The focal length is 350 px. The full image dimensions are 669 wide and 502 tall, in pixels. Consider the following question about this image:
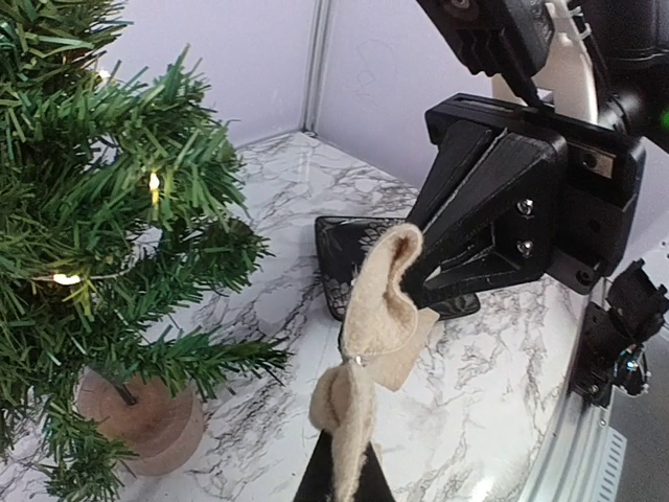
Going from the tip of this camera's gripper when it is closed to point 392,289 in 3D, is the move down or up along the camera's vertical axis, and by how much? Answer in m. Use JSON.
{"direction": "up", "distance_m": 0.043}

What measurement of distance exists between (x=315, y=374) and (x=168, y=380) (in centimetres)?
21.0

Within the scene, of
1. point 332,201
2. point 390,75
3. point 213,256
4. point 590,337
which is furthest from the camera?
point 390,75

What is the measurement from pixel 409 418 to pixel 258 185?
1.465 feet

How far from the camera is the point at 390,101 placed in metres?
0.703

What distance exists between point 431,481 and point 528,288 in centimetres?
34.1

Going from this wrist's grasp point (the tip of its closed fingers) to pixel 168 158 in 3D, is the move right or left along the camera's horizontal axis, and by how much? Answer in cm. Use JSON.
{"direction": "left", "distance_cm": 6.0}

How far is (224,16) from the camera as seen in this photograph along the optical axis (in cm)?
51.8

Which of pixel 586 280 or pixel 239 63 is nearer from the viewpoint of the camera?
pixel 586 280

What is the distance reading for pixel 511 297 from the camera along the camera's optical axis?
1.548 feet

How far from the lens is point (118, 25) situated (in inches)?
4.49

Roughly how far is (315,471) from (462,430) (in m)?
0.305

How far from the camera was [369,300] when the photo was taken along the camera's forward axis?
0.106m

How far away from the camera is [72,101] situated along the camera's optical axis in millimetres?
91

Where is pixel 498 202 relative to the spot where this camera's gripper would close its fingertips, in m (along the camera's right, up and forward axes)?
(0.053, 0.072, 0.019)

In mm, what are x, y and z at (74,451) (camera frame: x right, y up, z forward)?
(-133, -96, 123)

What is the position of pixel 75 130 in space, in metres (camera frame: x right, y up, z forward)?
(-0.093, 0.045, 0.094)

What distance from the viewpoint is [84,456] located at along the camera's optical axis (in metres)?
0.118

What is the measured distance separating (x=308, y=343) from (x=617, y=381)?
434 millimetres

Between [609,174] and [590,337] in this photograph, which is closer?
[609,174]

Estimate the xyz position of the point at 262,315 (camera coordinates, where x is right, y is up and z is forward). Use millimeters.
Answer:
(-89, -65, 391)

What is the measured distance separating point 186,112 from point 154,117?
0.012 m

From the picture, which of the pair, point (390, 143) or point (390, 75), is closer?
point (390, 75)

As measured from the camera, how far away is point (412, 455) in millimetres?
291

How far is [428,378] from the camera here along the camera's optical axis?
14.13 inches

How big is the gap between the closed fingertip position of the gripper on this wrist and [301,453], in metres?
0.227

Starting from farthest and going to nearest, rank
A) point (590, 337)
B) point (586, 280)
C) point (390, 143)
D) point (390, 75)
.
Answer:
point (390, 143), point (390, 75), point (590, 337), point (586, 280)
